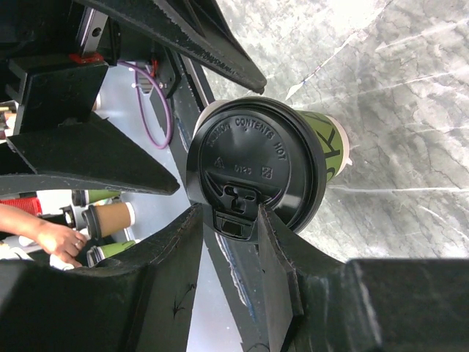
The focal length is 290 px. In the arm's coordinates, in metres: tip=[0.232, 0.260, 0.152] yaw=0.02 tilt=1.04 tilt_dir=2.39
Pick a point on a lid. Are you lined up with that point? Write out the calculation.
Lid: pixel (256, 165)
Going straight down, the gripper lands at: (264, 200)
Gap right in the picture ≈ -0.005 m
Gap up in the picture ≈ 0.020 m
Picture right, in the arm's axes = (cos(yaw), sin(yaw)) = (cos(0.02), sin(0.02)) = (1.000, 0.020)
Picture up, in the arm's axes = (-sin(yaw), cos(yaw)) = (-0.020, 1.000)
Move = gap right * picture right + gap up * picture up = -0.005 * (1.000, 0.020) + 0.020 * (-0.020, 1.000) = (-0.005, 0.020) m
New position = tip + move = (0.232, 0.260) + (-0.005, 0.020) = (0.227, 0.280) m
Distance to move = sqrt((-0.005)^2 + 0.020^2) = 0.021 m
Lined up (within 0.02 m)? 0.021 >= 0.02, so no
